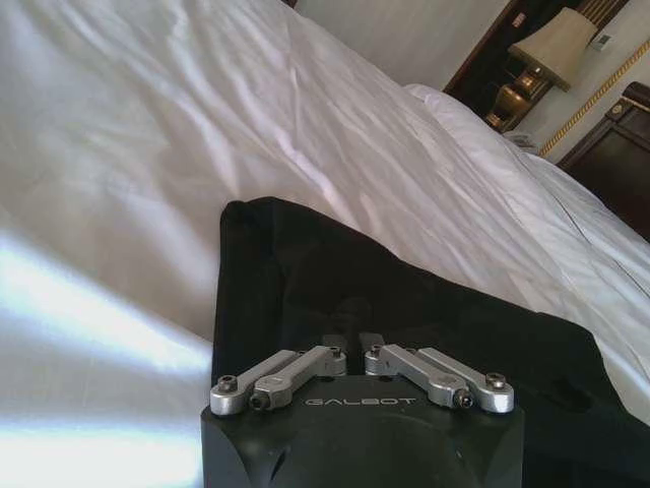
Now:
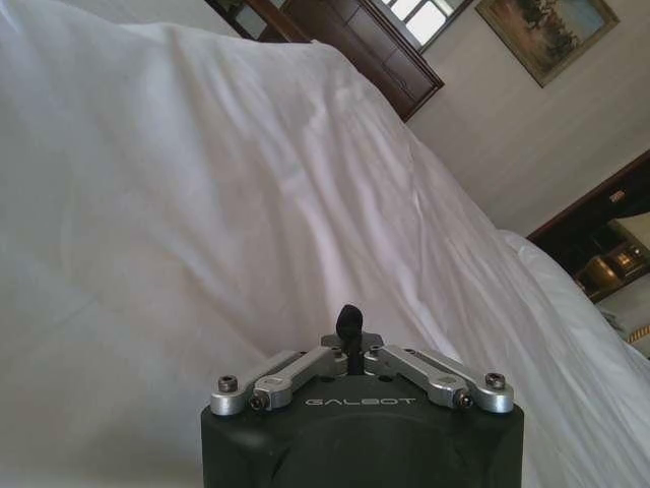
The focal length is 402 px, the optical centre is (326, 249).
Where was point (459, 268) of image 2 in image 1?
[342, 123]
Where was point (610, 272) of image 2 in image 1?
[518, 98]
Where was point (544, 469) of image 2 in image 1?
[405, 234]
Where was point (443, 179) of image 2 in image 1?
[330, 50]
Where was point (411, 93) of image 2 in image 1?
out of view
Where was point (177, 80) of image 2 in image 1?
[38, 27]
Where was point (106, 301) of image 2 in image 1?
[57, 170]
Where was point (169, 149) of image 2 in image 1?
[56, 82]
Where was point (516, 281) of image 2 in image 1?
[410, 124]
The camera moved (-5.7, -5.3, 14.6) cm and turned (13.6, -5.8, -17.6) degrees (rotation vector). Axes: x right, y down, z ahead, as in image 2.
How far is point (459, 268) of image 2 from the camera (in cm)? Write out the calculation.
In image 1: (342, 123)
Lens distortion: small
Corrected for the turn = (342, 123) rotated by (-13.6, 5.8, 17.6) degrees = (403, 236)
Disparity in x = 403 - 459 = -56 px
Pixels from centre = 403 - 326 = 77 px
Depth = (focal length * move right - pixels from centre * move ahead) / disparity = (402 * (-5.7) - 77 * 14.6) / (-56) = (-2291.4 - 1124.2) / (-56) = -3415.6 / (-56) = 61.0 cm
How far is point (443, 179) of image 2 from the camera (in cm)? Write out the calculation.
In image 1: (330, 50)
Lens distortion: small
Corrected for the turn = (330, 50) rotated by (-13.6, 5.8, 17.6) degrees = (411, 171)
Disparity in x = 411 - 443 = -32 px
Pixels from centre = 411 - 326 = 85 px
Depth = (focal length * move right - pixels from centre * move ahead) / disparity = (402 * (-5.7) - 85 * 14.6) / (-32) = (-2291.4 - 1241) / (-32) = -3532.4 / (-32) = 110.4 cm
